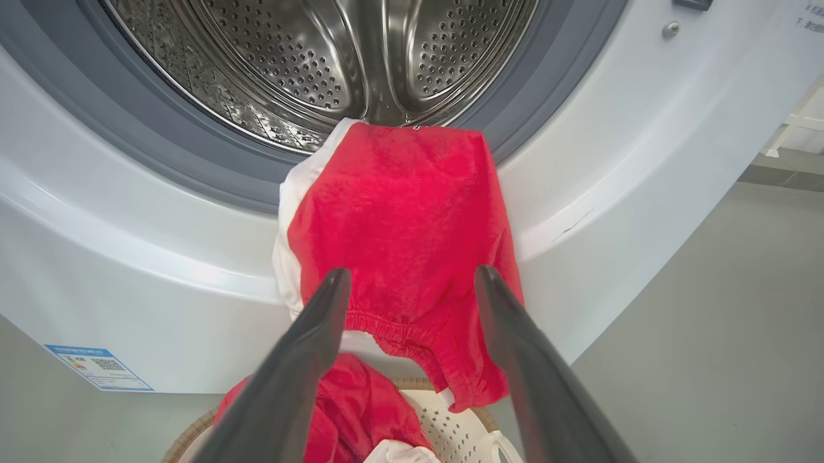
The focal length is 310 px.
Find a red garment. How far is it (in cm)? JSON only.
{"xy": [402, 220], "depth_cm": 18.7}
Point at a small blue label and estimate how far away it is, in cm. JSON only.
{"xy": [90, 361], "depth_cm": 31.6}
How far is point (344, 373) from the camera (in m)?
0.286
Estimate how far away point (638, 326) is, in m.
0.526
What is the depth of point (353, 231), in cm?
19.1
